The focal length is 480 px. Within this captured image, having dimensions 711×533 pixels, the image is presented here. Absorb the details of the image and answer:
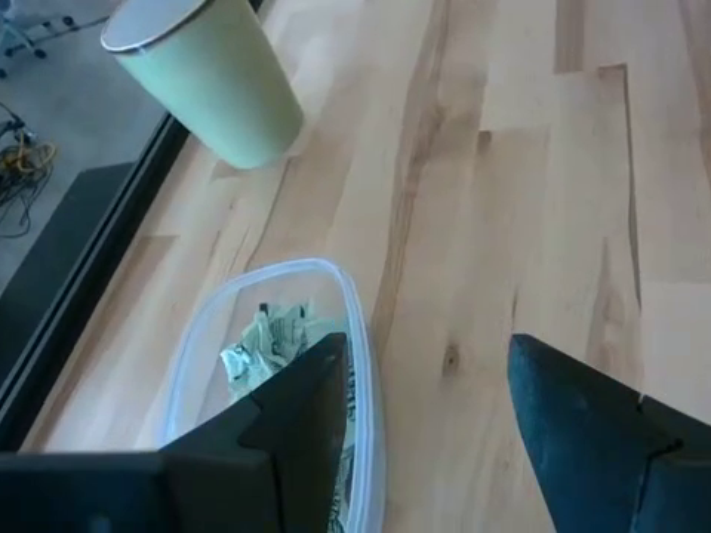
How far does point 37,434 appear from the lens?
0.32m

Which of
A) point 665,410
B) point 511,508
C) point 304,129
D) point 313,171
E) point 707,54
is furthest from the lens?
point 304,129

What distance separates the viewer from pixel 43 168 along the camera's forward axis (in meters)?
2.64

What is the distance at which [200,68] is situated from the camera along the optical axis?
30.5cm

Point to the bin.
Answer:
(215, 403)

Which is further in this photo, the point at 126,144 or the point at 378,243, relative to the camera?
the point at 126,144

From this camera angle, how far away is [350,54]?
411mm

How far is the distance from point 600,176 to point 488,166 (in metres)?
0.06

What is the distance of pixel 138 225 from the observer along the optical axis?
1.306ft

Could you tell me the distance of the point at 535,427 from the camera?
0.292 feet

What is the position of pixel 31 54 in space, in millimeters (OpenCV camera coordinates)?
(-2414, -1590, 3736)

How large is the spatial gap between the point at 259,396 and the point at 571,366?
0.06 metres

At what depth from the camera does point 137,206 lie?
1.318 feet

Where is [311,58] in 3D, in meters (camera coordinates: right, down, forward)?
(-0.038, -0.185, 0.431)

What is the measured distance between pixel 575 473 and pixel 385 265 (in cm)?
20.6

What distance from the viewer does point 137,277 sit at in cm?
36.5

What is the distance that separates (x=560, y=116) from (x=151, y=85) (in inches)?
10.16

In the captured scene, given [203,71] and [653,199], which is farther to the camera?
[203,71]
